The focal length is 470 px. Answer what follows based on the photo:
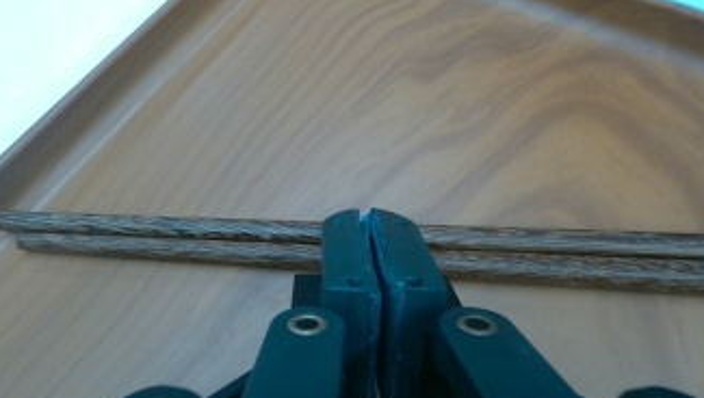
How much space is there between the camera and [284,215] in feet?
0.399

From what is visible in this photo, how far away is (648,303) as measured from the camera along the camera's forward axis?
0.112 metres

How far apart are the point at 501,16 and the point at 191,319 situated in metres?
0.130

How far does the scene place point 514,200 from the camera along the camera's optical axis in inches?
4.90

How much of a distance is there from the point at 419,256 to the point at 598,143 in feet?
0.261

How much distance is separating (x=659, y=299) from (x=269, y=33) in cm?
13.0

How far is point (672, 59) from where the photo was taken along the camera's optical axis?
0.147 metres

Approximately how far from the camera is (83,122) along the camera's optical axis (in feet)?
0.423

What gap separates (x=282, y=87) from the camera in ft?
0.463

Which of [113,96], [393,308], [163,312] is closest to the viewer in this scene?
[393,308]

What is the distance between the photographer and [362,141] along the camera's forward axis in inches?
5.22

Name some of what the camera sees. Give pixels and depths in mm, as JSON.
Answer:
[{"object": "chopsticks", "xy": [161, 234], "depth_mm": 117}]

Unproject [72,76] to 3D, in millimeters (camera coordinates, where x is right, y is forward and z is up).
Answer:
(-90, 146, 39)

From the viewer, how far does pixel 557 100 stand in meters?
0.140

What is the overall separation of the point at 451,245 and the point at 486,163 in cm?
3.1

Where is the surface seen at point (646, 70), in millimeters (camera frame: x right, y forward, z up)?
(86, 145, 37)

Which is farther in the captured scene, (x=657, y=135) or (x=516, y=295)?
(x=657, y=135)

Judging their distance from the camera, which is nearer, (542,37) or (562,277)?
(562,277)
